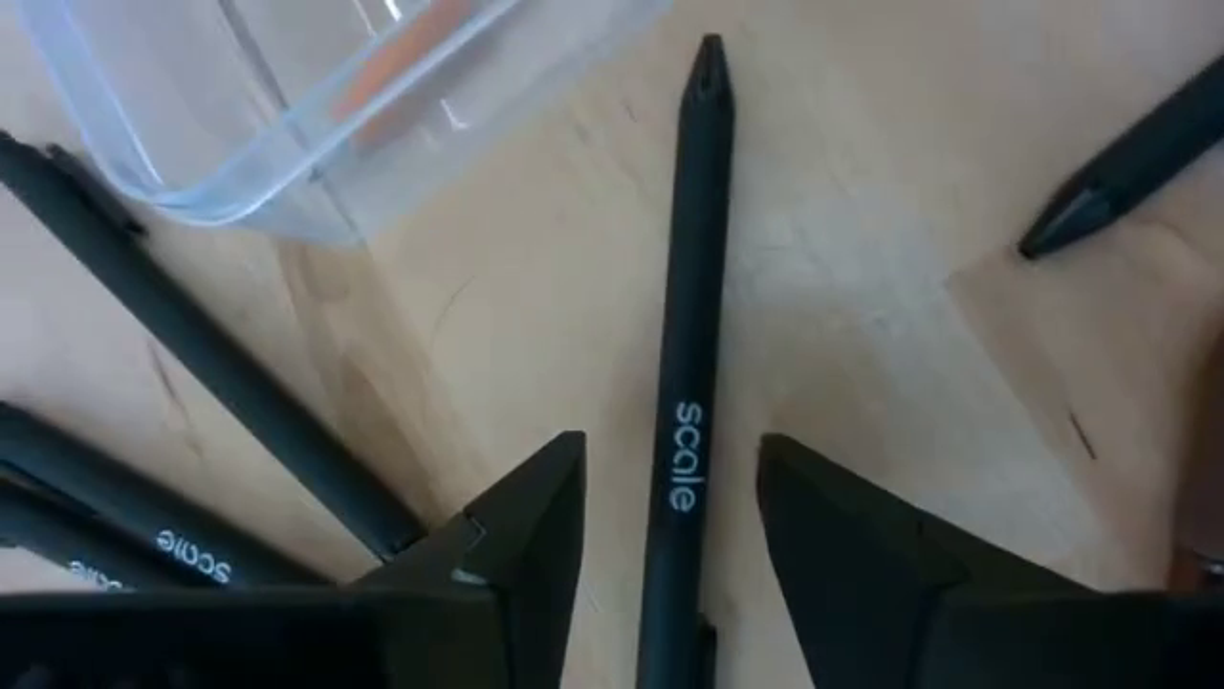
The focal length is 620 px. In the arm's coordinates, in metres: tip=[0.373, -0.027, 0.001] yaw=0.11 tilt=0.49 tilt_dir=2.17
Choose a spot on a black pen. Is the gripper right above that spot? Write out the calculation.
Black pen: at (1175, 134)
Where the gripper would land: (674, 459)
Offset right in the picture ~ 0.075 m
Offset up in the picture ~ 0.048 m
Picture right, in the arm's axes = (cos(yaw), sin(yaw)) = (cos(0.11), sin(0.11)) = (0.994, 0.110)
Picture up, in the arm's axes = (-sin(yaw), cos(yaw)) = (-0.110, 0.994)
Move = offset right * picture right + offset up * picture up = 0.075 * (0.994, 0.110) + 0.048 * (-0.110, 0.994) = (0.069, 0.056) m
Target = tip + move = (0.373, -0.027) + (0.069, 0.056) = (0.442, 0.029) m
Distance to move = sqrt(0.069**2 + 0.056**2) = 0.089 m
Lined up (within 0.02 m)? 0.089 >= 0.02, so no
